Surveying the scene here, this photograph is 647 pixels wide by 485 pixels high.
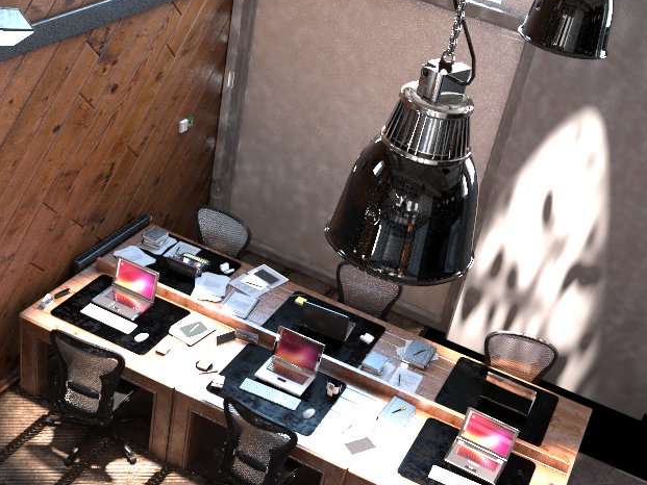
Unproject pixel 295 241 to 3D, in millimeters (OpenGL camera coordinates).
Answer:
(-284, 3, -9379)

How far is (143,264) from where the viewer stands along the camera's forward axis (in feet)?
25.4

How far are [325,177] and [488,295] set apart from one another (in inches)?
76.0

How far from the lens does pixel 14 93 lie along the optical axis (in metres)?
6.17

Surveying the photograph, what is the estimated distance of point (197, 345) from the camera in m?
6.99

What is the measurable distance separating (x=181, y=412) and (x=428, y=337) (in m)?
3.05

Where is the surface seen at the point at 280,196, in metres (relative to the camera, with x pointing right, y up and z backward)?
(-0.42, 0.46, -9.22)

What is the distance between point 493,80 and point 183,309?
126 inches

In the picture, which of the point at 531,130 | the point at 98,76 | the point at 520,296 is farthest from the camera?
the point at 520,296

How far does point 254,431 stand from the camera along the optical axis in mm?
6090

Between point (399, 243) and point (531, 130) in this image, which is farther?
point (531, 130)

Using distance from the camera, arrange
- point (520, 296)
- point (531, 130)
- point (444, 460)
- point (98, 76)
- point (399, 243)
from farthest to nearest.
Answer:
point (520, 296) → point (531, 130) → point (98, 76) → point (444, 460) → point (399, 243)

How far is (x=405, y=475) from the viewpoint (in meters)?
6.19

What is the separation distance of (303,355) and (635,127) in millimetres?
3089

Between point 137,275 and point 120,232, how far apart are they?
2.70ft

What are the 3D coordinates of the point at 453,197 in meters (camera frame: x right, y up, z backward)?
(0.35, 0.12, -2.51)

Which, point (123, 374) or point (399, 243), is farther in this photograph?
point (123, 374)

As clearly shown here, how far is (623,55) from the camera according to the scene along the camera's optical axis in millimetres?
6926

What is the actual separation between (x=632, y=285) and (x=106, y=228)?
4.44 m

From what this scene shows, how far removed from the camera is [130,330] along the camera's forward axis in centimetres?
697

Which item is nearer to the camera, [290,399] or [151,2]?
[290,399]

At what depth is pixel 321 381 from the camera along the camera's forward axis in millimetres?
6871

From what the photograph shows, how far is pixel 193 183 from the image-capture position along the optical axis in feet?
29.7
